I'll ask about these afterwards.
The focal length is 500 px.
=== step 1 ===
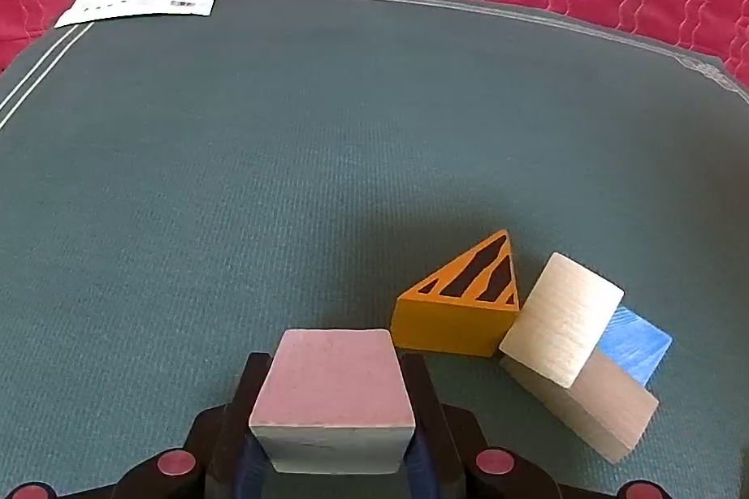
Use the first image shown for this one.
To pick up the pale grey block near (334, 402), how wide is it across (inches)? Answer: 1.2
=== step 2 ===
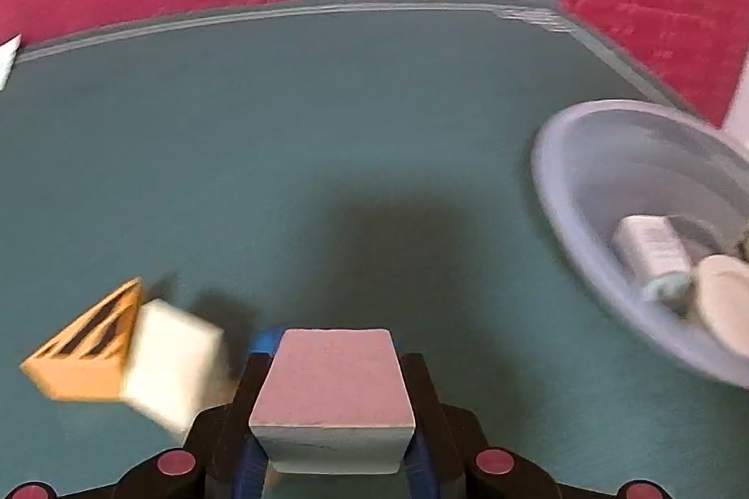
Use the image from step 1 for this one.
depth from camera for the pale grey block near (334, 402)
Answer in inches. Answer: 3.8
